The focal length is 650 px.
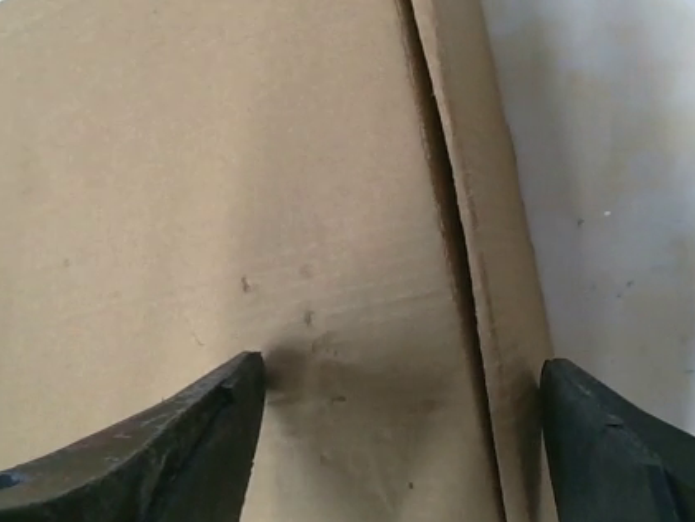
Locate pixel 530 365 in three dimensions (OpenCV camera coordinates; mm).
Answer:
(42, 24, 144)

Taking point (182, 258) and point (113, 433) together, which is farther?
point (182, 258)

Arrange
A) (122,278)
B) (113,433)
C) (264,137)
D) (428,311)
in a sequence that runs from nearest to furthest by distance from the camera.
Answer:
(113,433) → (428,311) → (264,137) → (122,278)

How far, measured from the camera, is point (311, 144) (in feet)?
0.478

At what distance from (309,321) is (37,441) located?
0.096 metres

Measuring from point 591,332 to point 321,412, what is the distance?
0.264 ft

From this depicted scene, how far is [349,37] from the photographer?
14.2 centimetres

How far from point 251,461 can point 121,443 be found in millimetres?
48

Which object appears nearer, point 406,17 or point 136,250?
point 406,17

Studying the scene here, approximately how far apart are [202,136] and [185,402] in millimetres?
73

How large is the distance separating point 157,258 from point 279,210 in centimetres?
3.8

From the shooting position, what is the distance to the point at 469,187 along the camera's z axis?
13.1cm

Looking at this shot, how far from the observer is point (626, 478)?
86 mm

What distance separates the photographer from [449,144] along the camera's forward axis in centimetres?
13.3

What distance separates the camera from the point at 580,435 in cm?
11.0

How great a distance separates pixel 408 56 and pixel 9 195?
12.6cm

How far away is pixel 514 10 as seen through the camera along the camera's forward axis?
183mm

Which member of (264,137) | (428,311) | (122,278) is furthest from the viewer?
(122,278)

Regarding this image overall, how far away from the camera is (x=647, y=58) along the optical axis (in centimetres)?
16.6

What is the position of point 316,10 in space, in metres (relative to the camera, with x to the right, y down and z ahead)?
(-0.007, -0.055, 0.146)

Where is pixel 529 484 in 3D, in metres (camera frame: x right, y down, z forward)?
(0.036, 0.045, 0.125)

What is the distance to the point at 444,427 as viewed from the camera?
0.128 meters

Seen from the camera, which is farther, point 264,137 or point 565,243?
point 565,243
